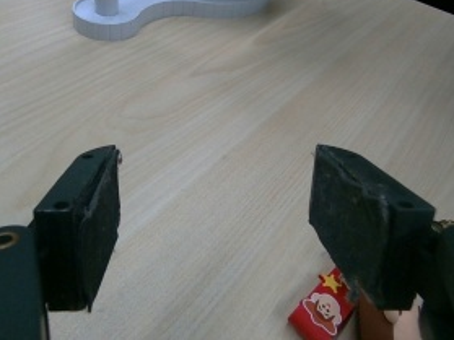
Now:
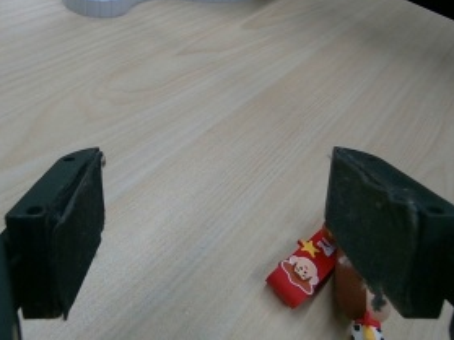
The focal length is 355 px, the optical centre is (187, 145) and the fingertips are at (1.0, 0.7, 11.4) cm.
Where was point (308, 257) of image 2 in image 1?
[330, 294]
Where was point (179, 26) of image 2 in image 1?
[190, 46]
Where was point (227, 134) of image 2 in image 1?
[242, 160]
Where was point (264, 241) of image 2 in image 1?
[284, 275]
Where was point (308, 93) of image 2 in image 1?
[323, 111]
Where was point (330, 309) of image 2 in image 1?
out of view
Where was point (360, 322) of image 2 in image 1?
out of view
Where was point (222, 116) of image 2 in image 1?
[236, 140]
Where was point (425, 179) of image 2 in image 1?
[448, 199]
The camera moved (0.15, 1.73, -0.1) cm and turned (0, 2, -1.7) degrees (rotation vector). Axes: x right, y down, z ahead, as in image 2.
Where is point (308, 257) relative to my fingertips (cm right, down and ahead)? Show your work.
Same point in image 1: (330, 294)
Lens distortion: small
Corrected for the turn = (330, 294) rotated by (0, -2, 1.7) degrees = (311, 296)
Shift in y = 296 - 257 = 39 px
Pixels from centre = 296 - 145 = 151 px
Depth = (focal length * move down - pixels from centre * move ahead) / shift = (355 * 1.73 - 151 * (-0.1)) / 39 = (614.15 - (-15.1)) / 39 = 629.25 / 39 = 16.1 cm
Right of the camera = (x - centre x) * depth / focal length = (308 - 187) * 16.1 / 355 = 5.5 cm
Down from the camera = (y - centre y) * depth / focal length = (257 - 145) * 16.1 / 355 = 5.1 cm
From the fingertips = (right, down, depth) - fingertips = (5.5, 5.1, 16.1) - (1.0, 0.7, 11.4) = (4.5, 4.4, 4.7) cm
Between the fingers? no
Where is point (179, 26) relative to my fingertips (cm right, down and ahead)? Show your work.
Same point in image 1: (190, 46)
Lens distortion: small
Corrected for the turn = (190, 46) rotated by (0, -2, 1.7) degrees = (181, 46)
Shift in y = 46 - 26 = 20 px
Pixels from centre = 46 - 145 = -99 px
Depth = (focal length * move down - pixels from centre * move ahead) / shift = (355 * 1.73 - (-99) * (-0.1)) / 20 = (614.15 - 9.9) / 20 = 604.25 / 20 = 30.2 cm
Right of the camera = (x - centre x) * depth / focal length = (179 - 187) * 30.2 / 355 = -0.7 cm
Down from the camera = (y - centre y) * depth / focal length = (26 - 145) * 30.2 / 355 = -10.1 cm
From the fingertips = (right, down, depth) - fingertips = (-0.7, -10.1, 30.2) - (1.0, 0.7, 11.4) = (-1.7, -10.8, 18.8) cm
Between the fingers? no
